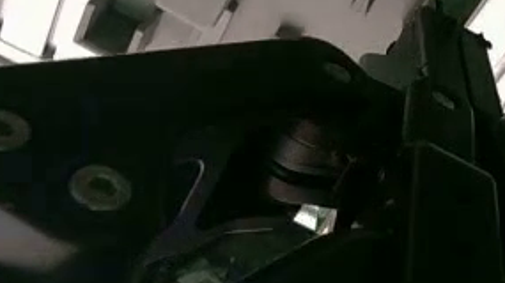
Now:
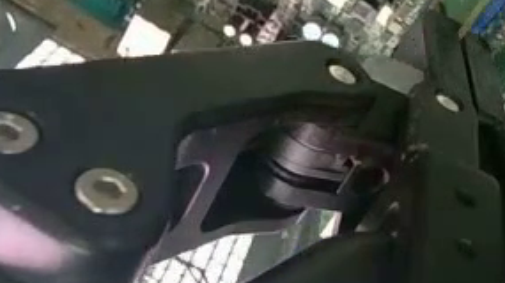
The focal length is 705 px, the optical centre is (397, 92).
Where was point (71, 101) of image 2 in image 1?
on the gripper
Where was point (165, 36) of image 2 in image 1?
out of view
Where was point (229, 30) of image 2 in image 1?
out of view
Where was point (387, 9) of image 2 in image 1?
out of view
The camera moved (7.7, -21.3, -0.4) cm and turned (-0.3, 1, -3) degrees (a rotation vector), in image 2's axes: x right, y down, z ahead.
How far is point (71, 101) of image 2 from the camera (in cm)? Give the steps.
In image 1: it moves with the camera, so can't triangulate
Depth by eye ~ 8.2 cm
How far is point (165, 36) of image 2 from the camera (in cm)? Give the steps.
In image 1: out of view, so can't triangulate
Depth by eye ~ 29.1 cm
